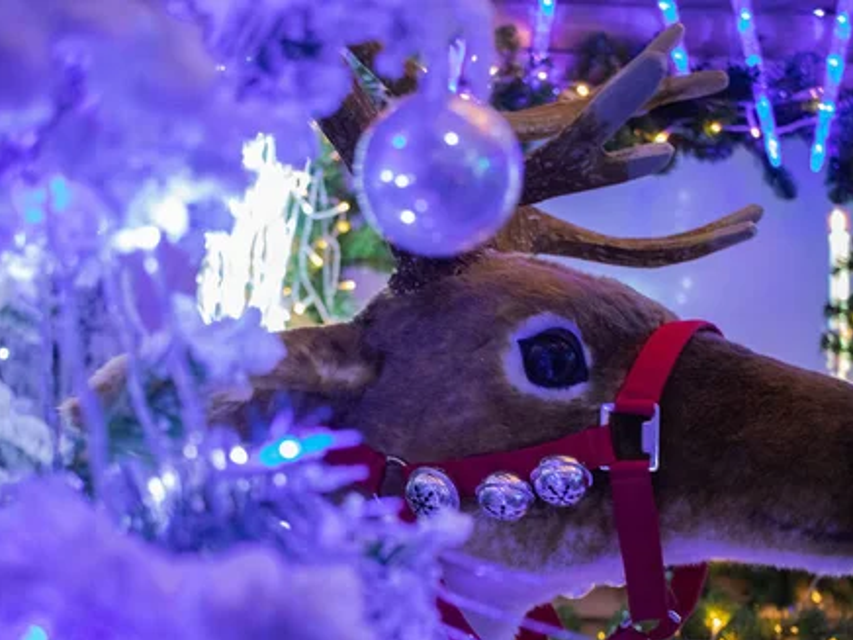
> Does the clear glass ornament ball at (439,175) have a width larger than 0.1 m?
no
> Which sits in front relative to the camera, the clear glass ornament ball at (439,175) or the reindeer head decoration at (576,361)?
The clear glass ornament ball is nearer.
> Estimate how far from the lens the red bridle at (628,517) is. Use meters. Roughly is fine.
I'd estimate 1.02 m.
